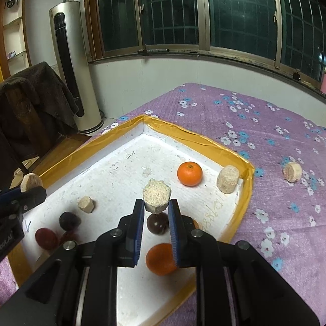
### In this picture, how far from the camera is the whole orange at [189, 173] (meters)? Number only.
0.197

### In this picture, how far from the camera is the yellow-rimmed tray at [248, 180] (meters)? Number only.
0.171

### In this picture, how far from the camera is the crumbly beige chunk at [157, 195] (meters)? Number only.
0.119

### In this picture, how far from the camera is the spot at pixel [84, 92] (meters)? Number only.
1.421

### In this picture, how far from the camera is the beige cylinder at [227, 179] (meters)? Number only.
0.186

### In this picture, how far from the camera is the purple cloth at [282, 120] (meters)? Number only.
0.370

